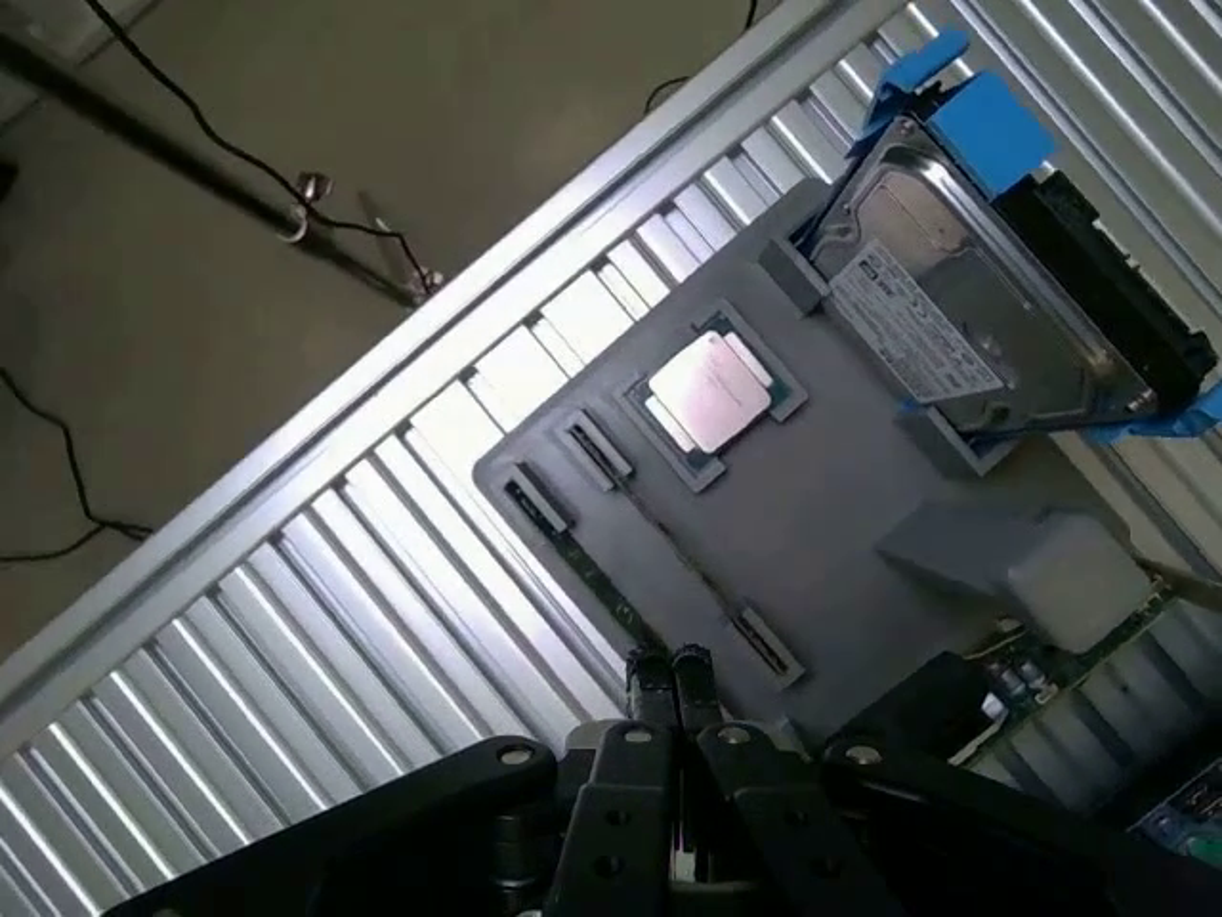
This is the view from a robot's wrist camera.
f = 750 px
**Question:** Please compute the straight-line distance between the silver processor chip at pixel (715, 392) and the ram at pixel (596, 579). Answer in cm.
**Answer:** Roughly 9.4 centimetres in a straight line.

**Question:** Teleop here, how wide is the silver processor chip so I can set the jaws? Answer in cm.
**Answer:** Probably around 4.9 centimetres.

**Question:** Along the viewing direction, how far away is the grey tray? Answer in cm.
**Answer:** I'd estimate 32.8 centimetres.

**Question:** So how far is the grey tray at pixel (841, 478) from the hard drive at pixel (965, 298)? Answer in cm.
**Answer:** ~12.5 centimetres

**Question:** In terms of depth, which comes first from the camera: the silver processor chip or the hard drive?
**Answer:** The hard drive, it seems.

